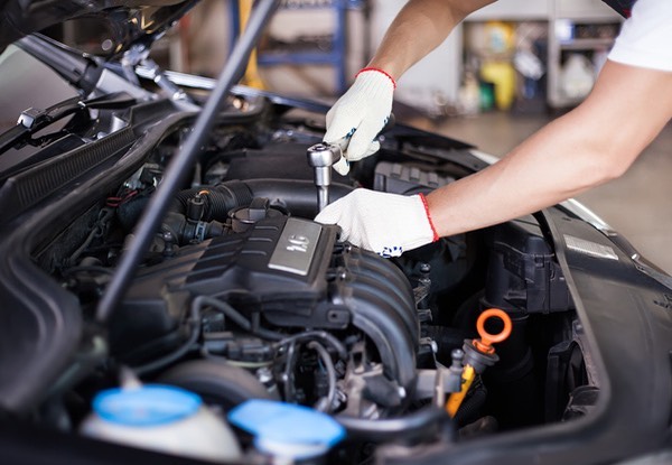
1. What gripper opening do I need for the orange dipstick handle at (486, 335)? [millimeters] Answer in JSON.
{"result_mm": 44}
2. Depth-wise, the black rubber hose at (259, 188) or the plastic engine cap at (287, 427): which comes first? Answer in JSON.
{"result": "plastic engine cap"}
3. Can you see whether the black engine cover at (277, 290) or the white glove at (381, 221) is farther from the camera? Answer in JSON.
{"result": "white glove"}
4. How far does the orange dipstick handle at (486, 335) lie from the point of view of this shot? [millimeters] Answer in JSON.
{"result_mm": 1690}
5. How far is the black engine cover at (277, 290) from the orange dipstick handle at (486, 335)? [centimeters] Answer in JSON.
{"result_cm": 31.1}
